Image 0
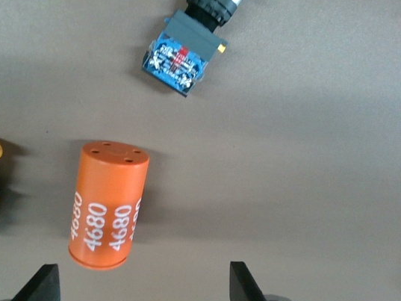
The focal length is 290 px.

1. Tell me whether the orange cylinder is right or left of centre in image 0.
left
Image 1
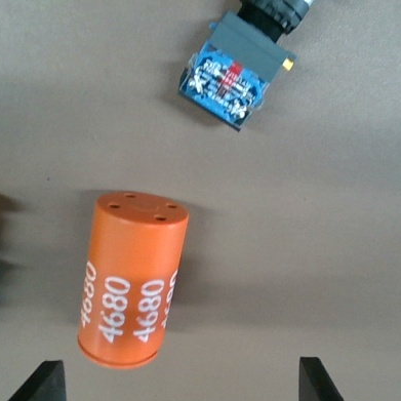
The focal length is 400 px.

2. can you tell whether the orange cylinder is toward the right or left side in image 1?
left
